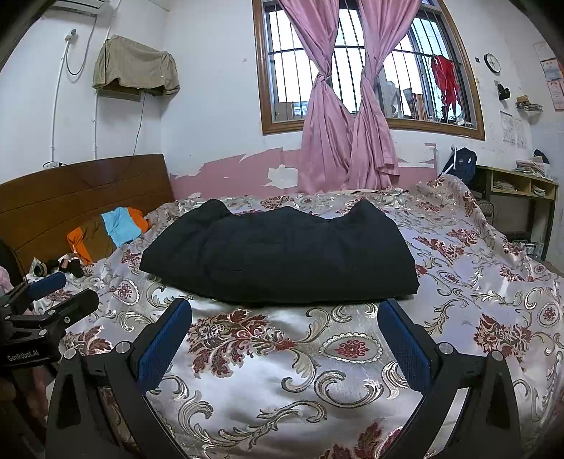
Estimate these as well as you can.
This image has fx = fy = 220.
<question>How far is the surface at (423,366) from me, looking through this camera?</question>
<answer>The scene depth at the surface at (423,366) is 6 cm.</answer>
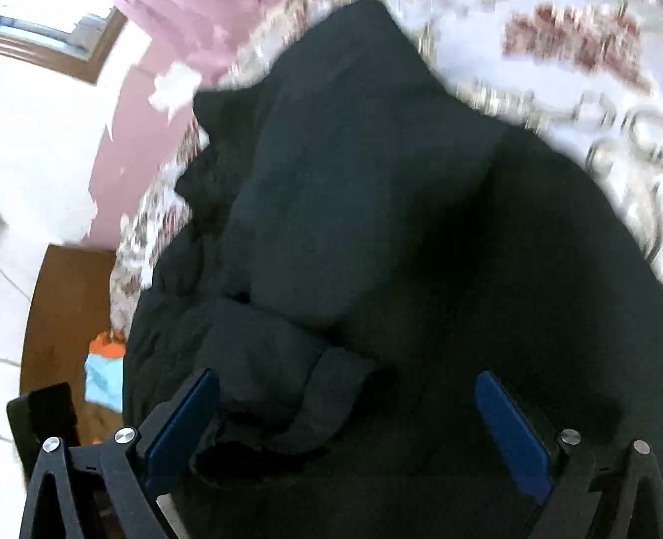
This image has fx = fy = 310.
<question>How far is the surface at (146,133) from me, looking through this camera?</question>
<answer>The scene depth at the surface at (146,133) is 100 cm.</answer>
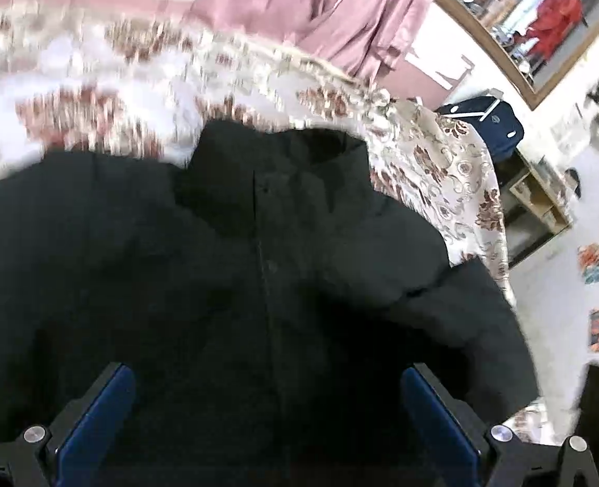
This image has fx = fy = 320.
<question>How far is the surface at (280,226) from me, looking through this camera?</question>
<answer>The scene depth at the surface at (280,226) is 35 cm.</answer>
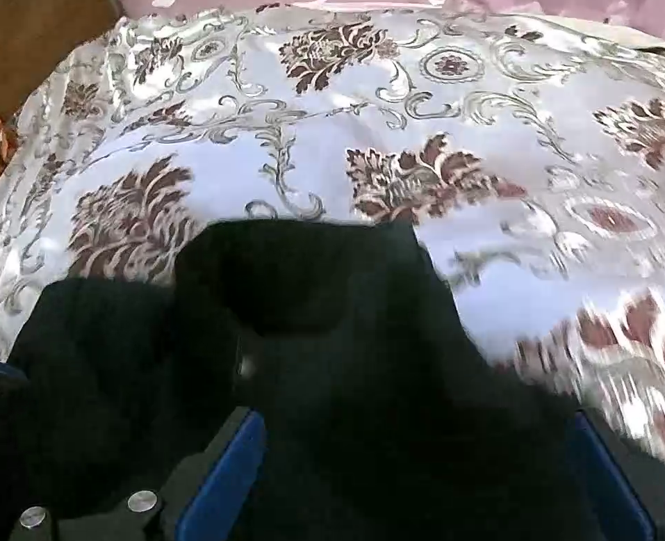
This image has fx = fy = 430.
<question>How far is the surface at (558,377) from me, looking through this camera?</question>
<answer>The scene depth at the surface at (558,377) is 21 cm.</answer>
